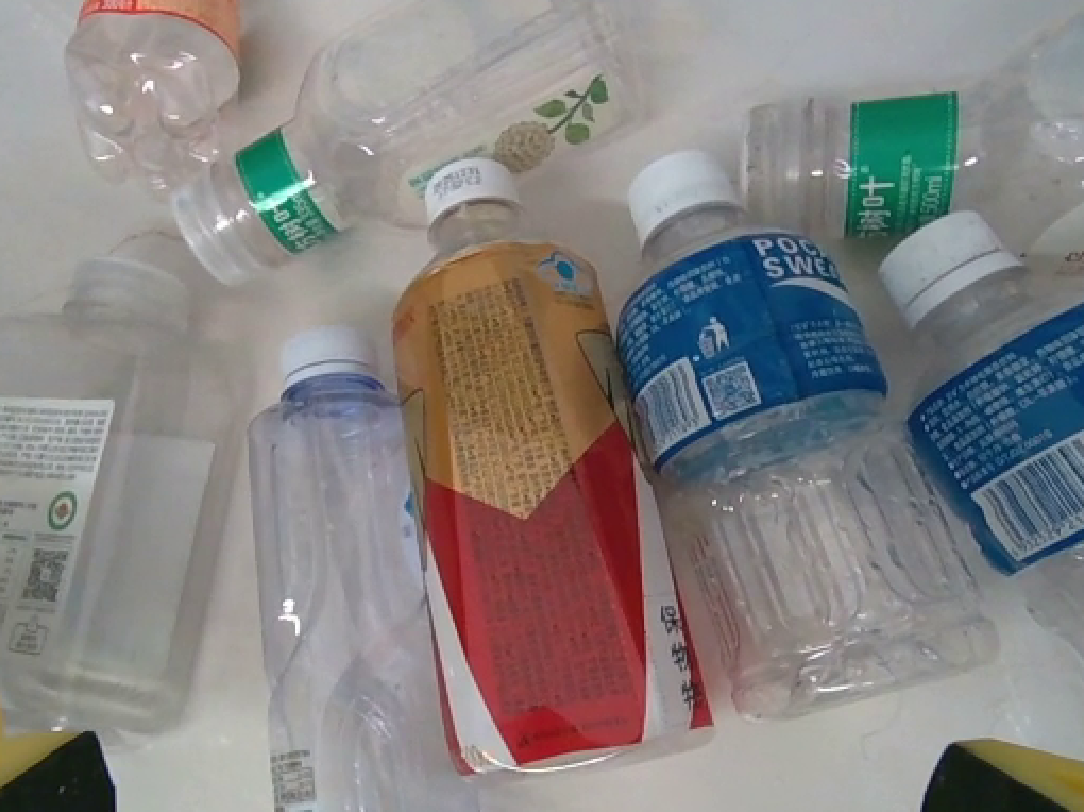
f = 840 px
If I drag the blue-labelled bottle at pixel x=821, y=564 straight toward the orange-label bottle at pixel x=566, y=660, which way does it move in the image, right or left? left
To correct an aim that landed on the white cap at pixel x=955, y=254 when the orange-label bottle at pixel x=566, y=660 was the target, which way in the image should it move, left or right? left
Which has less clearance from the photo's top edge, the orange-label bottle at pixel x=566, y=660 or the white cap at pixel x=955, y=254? the white cap
